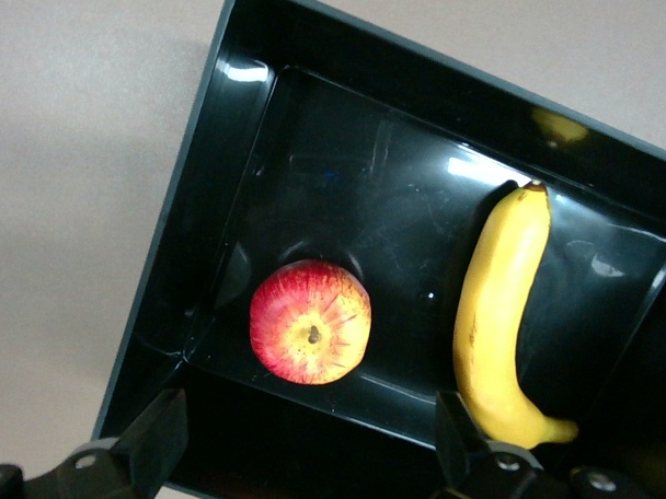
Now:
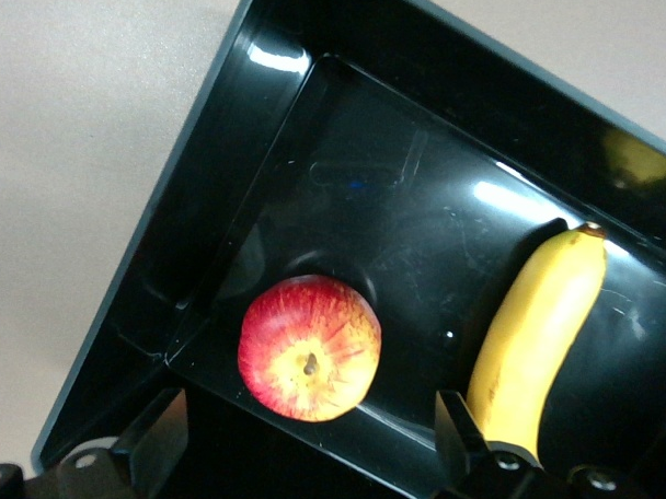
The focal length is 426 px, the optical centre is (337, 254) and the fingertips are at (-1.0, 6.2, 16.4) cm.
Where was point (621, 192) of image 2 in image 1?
[555, 152]
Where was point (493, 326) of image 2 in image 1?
[466, 282]
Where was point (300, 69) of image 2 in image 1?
[266, 82]
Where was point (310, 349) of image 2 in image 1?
[311, 322]
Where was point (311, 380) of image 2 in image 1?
[316, 347]
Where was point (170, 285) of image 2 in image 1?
[177, 293]
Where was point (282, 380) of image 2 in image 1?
[291, 351]
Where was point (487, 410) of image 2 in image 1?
[470, 353]
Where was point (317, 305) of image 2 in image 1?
[311, 283]
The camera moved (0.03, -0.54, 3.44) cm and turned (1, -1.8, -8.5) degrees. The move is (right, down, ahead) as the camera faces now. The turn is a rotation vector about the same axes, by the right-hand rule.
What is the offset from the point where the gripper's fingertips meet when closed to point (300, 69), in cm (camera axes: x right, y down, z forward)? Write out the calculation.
Same point in image 1: (266, 82)
Lens distortion: small
Corrected for the turn = (266, 82) rotated by (-1, 1.8, 8.5) degrees = (305, 84)
Parallax in y = 84 - 69 = 15 px
Pixels from centre = 84 - 254 = -170 px
Depth = (focal length * move down - pixels from centre * move ahead) / parallax = (426 * (-0.54) - (-170) * 3.44) / 15 = (-230.04 - (-584.8)) / 15 = 354.76 / 15 = 23.7 cm
Right of the camera = (x - centre x) * depth / focal length = (300 - 337) * 23.7 / 426 = -2.1 cm
Down from the camera = (y - centre y) * depth / focal length = (69 - 254) * 23.7 / 426 = -10.3 cm
From the fingertips = (right, down, depth) - fingertips = (-2.1, -10.3, 23.7) - (-1.0, 6.2, 16.4) = (-1.1, -16.5, 7.3) cm
Is that point where the fingertips would close? no
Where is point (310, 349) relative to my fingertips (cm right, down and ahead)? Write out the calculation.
Same point in image 1: (311, 322)
Lens distortion: small
Corrected for the turn = (311, 322) rotated by (-1, 1.8, 8.5) degrees = (314, 326)
Parallax in y = 326 - 349 = -23 px
Pixels from centre = 326 - 254 = 72 px
Depth = (focal length * move down - pixels from centre * move ahead) / parallax = (426 * (-0.54) - 72 * 3.44) / (-23) = (-230.04 - 247.68) / (-23) = -477.72 / (-23) = 20.8 cm
Right of the camera = (x - centre x) * depth / focal length = (310 - 337) * 20.8 / 426 = -1.3 cm
Down from the camera = (y - centre y) * depth / focal length = (349 - 254) * 20.8 / 426 = 4.6 cm
From the fingertips = (right, down, depth) - fingertips = (-1.3, 4.6, 20.8) - (-1.0, 6.2, 16.4) = (-0.3, -1.6, 4.4) cm
Is that point where the fingertips would close? no
